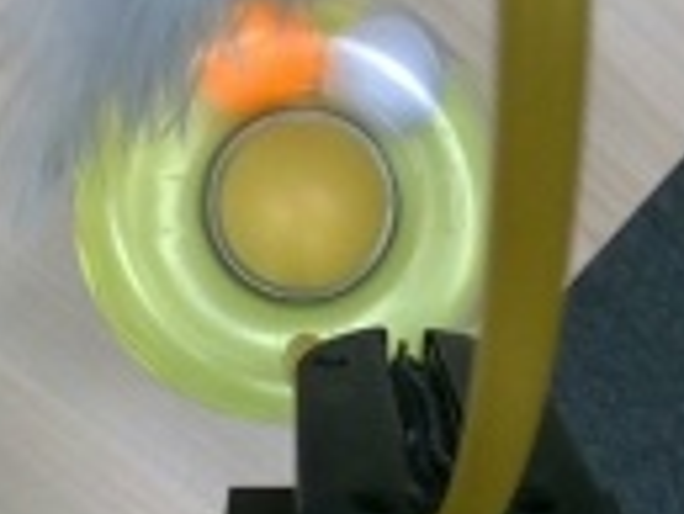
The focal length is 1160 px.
distance camera to pixel (66, 410): 34.2 cm
depth reading for pixel (681, 29): 34.4 cm
Euclidean pixel (257, 447)–pixel (617, 405): 79.6 cm
dist pixel (681, 29) to pixel (66, 410): 21.3 cm
